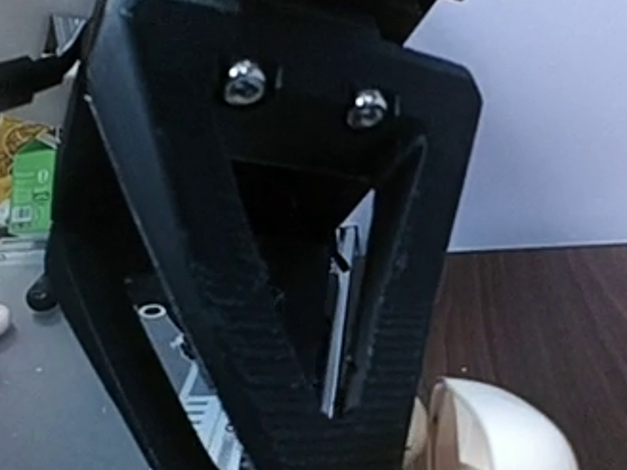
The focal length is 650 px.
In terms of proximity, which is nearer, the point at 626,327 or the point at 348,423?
the point at 348,423

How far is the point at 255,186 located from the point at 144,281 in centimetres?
3.1

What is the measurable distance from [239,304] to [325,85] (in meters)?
0.036

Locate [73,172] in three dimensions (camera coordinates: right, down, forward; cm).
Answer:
(-4.7, -1.2, 12.0)

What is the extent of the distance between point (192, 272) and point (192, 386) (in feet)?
1.544

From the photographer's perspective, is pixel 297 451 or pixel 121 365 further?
pixel 121 365

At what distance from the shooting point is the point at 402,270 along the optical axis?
0.094 metres

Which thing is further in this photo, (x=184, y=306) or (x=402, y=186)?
(x=402, y=186)

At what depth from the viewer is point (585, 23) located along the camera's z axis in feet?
2.032

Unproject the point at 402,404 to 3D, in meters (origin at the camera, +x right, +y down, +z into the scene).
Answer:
(0.012, 0.023, 0.087)

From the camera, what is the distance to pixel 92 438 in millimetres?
475

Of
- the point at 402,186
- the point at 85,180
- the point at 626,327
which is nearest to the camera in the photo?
the point at 402,186

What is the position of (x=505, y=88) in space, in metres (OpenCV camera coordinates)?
(0.204, -0.157, 0.662)

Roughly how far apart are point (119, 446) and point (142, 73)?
1.462ft

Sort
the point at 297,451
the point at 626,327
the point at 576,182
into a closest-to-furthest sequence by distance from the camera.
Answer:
the point at 297,451 → the point at 626,327 → the point at 576,182

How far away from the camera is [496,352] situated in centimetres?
52.5

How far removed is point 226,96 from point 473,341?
0.493m

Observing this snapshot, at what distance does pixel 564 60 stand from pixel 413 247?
62.8cm

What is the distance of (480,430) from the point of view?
3.12 inches

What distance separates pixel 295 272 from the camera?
0.147 m

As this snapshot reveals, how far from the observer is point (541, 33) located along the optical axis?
2.066ft

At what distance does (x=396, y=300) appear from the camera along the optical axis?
93 millimetres

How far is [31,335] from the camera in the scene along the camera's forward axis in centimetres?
62.1
